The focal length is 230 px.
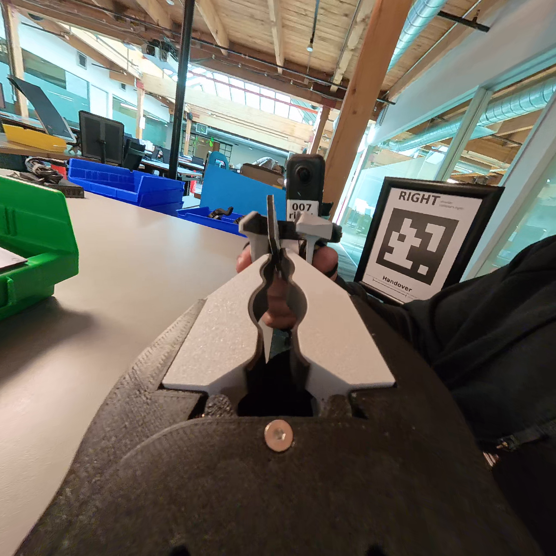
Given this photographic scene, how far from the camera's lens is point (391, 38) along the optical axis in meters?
1.315

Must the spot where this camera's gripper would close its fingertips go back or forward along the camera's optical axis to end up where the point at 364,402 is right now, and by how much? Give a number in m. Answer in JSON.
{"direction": "back", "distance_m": 0.092}

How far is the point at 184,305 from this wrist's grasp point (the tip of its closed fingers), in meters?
0.179

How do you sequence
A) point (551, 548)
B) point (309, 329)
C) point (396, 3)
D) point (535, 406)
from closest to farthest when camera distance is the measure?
point (309, 329) < point (551, 548) < point (535, 406) < point (396, 3)

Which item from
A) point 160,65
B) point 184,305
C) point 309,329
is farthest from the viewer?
point 160,65

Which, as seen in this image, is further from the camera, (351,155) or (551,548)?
(351,155)

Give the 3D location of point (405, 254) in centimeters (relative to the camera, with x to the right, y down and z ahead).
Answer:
(31.9, -5.9, 58.1)

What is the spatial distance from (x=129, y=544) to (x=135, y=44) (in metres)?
6.824

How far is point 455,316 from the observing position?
0.322m

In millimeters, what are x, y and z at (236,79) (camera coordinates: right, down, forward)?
(-873, -4148, 4867)

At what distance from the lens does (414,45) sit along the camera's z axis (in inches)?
130.24

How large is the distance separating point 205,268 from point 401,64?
5.259 meters

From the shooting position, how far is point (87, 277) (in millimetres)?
278

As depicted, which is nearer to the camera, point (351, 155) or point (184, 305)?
point (184, 305)

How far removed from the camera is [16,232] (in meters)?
0.216

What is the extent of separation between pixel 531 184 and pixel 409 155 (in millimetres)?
3121

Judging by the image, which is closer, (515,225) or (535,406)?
(535,406)

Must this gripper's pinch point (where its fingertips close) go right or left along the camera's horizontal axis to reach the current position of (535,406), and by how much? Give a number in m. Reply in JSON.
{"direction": "right", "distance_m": 0.209}

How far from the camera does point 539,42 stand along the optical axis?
68.81 inches

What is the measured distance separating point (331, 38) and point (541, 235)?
433.5 cm

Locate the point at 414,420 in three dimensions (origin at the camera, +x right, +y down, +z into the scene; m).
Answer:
(0.033, 0.034, 0.056)

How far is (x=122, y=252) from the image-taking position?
1.184ft

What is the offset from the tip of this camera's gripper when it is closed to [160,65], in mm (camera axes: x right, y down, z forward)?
(-2324, -4171, 4453)

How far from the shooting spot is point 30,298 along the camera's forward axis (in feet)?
0.677

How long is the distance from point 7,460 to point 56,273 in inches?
5.73

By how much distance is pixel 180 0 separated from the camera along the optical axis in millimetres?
3837

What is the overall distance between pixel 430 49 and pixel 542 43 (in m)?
2.219
